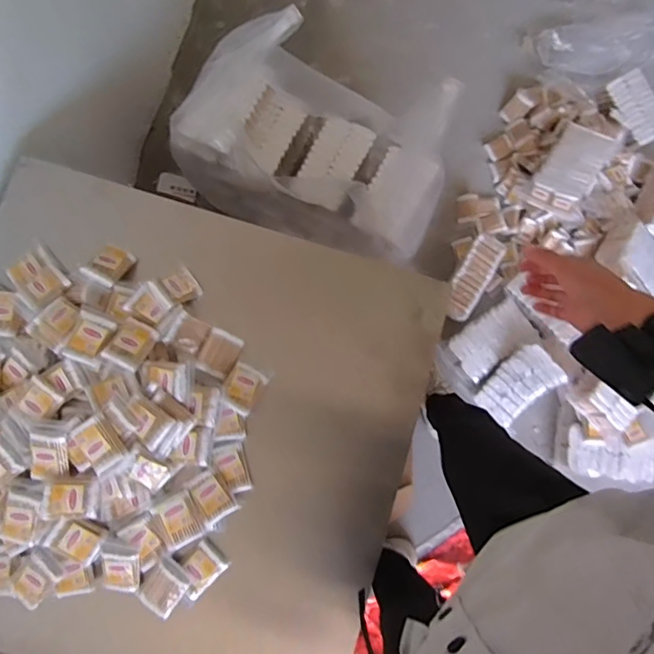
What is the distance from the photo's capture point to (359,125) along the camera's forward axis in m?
1.09

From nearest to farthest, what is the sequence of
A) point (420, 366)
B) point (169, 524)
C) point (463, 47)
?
point (169, 524) → point (420, 366) → point (463, 47)

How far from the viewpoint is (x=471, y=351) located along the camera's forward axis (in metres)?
1.24

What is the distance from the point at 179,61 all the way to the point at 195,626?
141.8 centimetres

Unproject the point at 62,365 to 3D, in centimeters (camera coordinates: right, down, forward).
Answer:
(-40.3, 5.9, 75.6)

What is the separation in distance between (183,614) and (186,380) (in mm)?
376

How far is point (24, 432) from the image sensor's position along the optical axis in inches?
29.29

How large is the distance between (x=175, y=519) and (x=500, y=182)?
3.905 ft

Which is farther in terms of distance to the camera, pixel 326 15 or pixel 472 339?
pixel 326 15

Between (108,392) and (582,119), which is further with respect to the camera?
(582,119)

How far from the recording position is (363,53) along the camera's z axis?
153.4cm

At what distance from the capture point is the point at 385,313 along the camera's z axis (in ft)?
2.75

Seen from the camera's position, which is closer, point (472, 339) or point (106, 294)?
point (106, 294)

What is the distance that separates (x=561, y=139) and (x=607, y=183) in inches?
6.54

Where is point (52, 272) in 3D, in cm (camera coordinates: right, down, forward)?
(-45.3, -9.0, 82.0)

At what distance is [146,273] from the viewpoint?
0.85m

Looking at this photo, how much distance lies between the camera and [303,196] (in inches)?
41.10

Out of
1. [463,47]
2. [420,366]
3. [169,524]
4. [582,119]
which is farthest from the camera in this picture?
[463,47]

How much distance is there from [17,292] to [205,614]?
0.61 metres

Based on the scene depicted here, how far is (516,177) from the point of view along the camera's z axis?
53.96 inches

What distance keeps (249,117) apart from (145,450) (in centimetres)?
69.2

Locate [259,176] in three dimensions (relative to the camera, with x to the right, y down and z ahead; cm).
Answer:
(-12.8, -28.4, 93.7)

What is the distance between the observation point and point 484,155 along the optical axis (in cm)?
141.1
